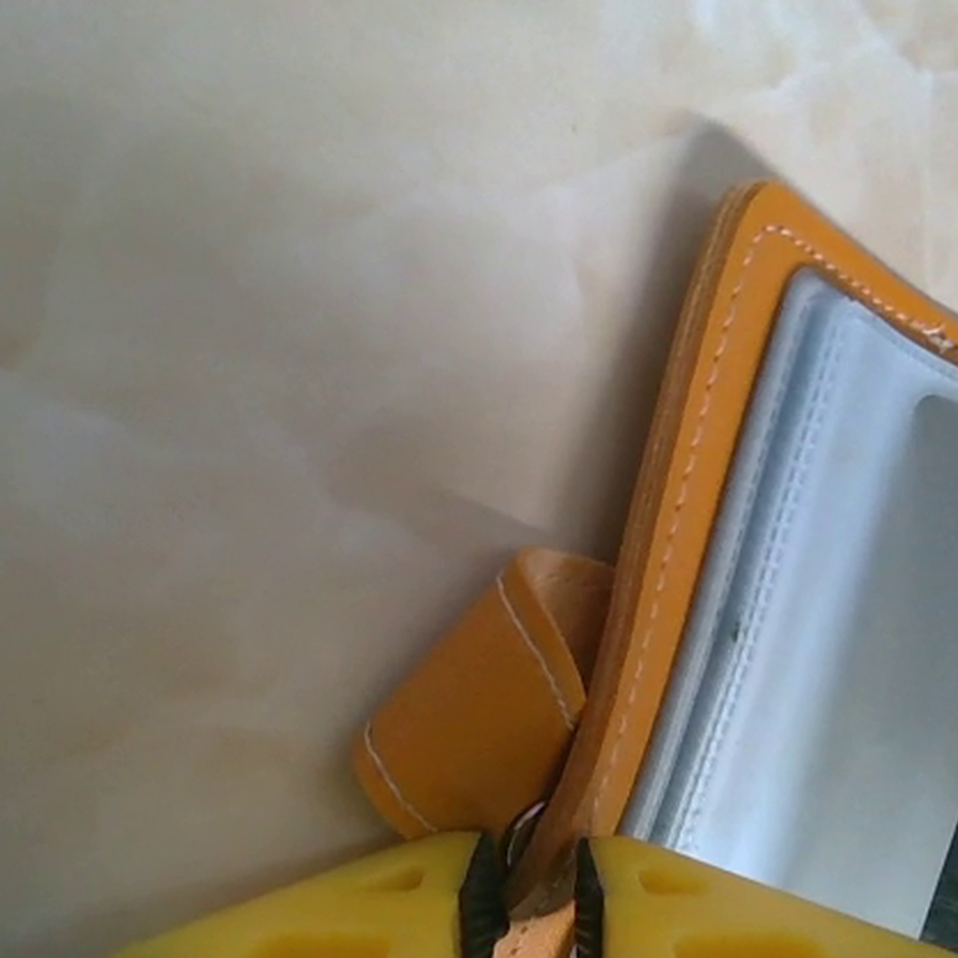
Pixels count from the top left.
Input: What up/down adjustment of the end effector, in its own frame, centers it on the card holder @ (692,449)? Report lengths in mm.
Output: 42 mm up
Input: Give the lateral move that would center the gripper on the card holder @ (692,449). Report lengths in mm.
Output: 15 mm right
